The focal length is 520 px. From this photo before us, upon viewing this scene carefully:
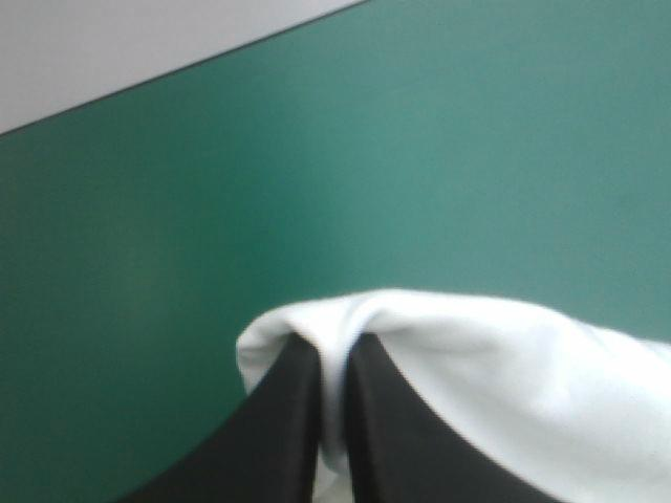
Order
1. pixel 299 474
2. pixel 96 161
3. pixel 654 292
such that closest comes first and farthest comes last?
pixel 299 474
pixel 654 292
pixel 96 161

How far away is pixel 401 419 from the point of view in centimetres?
7.8

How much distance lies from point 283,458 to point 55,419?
20.5cm

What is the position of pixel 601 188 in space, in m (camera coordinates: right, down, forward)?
(0.110, -0.015, 0.213)

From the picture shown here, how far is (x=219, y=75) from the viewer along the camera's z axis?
0.268m

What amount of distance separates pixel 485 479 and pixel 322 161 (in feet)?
0.622

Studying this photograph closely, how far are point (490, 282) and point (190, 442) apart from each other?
0.139m

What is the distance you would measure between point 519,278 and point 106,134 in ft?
0.704

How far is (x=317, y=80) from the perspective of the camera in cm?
25.5

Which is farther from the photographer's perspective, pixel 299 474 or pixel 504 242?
pixel 504 242

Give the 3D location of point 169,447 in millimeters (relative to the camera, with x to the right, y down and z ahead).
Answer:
(-66, 91, 215)

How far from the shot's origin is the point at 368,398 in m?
0.084

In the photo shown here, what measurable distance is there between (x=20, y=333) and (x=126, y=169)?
91 mm

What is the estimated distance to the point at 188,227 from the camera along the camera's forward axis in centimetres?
24.6

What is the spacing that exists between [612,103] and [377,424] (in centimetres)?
19.9

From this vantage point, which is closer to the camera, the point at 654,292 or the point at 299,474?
the point at 299,474

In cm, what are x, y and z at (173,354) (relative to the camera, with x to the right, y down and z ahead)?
(-6.9, 5.6, 22.8)

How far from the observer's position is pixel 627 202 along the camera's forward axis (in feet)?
0.693

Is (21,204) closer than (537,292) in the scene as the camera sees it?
No

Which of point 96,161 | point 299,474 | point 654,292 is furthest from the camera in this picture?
point 96,161

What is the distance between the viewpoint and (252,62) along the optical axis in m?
0.266

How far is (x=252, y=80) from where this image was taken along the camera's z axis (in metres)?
0.263

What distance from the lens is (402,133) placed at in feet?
0.777
